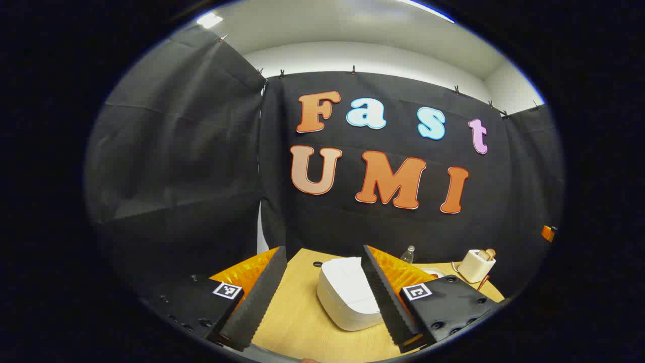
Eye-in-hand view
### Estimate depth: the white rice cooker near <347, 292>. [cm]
It's about 32.7 cm away.

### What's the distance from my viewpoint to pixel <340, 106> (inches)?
The camera is 33.8 in from pixel <340, 106>.

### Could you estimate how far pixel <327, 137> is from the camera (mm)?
About 888 mm from the camera.

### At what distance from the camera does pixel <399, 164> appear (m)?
Looks like 0.782 m.

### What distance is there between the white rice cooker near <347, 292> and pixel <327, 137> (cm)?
About 83.8 cm apart.

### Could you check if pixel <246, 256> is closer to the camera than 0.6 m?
no

